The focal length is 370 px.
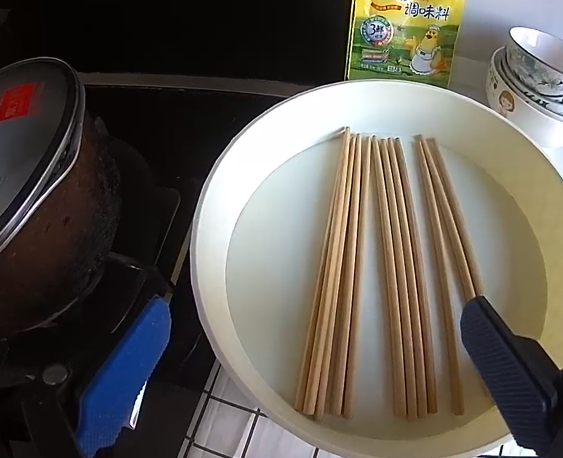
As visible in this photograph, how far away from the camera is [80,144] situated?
18.9 centimetres

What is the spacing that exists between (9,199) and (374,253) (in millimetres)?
243

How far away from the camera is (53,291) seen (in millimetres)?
196

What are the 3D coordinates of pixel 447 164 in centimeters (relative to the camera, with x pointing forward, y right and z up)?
(30.9, 15.2, 5.7)

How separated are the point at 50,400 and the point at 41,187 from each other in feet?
0.433

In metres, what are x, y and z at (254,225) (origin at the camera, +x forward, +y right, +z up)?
(0.289, -0.021, 0.002)

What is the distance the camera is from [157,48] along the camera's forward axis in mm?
385

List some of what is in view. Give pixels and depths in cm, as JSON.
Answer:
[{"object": "white basin", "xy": [221, 178], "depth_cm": 25.4}]

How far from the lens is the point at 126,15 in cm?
34.9

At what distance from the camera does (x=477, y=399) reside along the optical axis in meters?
0.212

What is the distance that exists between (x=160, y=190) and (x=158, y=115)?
11.0cm

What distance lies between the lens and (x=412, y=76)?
382 mm

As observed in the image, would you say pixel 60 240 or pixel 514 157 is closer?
pixel 60 240

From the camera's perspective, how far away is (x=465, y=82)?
38.8cm

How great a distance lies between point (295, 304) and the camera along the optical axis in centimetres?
25.6

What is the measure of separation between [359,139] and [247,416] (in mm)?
249

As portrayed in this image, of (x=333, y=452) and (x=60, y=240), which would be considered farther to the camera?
(x=60, y=240)

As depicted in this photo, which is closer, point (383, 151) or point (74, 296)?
point (74, 296)
